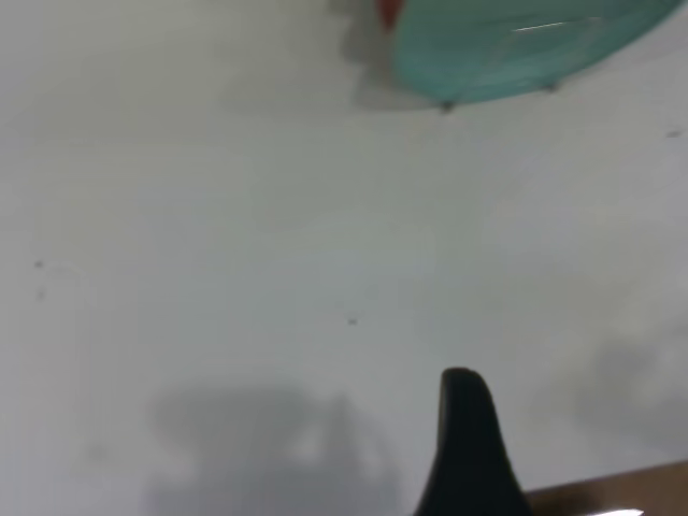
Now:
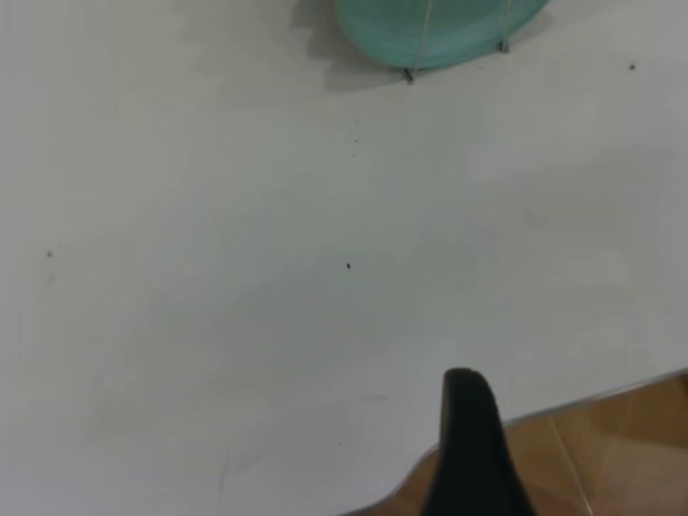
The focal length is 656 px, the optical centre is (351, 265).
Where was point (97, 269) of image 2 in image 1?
[96, 291]
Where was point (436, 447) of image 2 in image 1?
on the gripper
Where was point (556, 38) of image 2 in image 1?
[609, 80]
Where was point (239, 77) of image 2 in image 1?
[262, 73]
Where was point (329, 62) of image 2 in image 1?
[364, 70]
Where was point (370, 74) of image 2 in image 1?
[406, 94]
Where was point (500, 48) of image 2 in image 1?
[550, 87]
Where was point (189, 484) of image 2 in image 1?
out of view
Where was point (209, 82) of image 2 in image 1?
[227, 74]
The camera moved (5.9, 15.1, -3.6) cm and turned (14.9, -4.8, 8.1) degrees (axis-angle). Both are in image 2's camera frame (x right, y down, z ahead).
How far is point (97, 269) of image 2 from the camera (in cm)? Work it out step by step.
Match in image 1: (96, 291)
Lens distortion: small
Corrected for the turn = (96, 291) rotated by (-14.9, 4.8, -8.1) degrees = (165, 497)
Disparity in y = 497 - 269 = 228 px
Pixels from centre = 497 - 265 = 232 px
Depth = (focal length * move down - pixels from centre * move ahead) / disparity = (656 * 15.1 - 232 * (-3.6)) / 228 = (9905.6 - (-835.2)) / 228 = 10740.8 / 228 = 47.1 cm
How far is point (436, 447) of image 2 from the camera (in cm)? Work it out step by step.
Match in image 1: it moves with the camera, so can't triangulate
Estimated depth ~ 9.8 cm
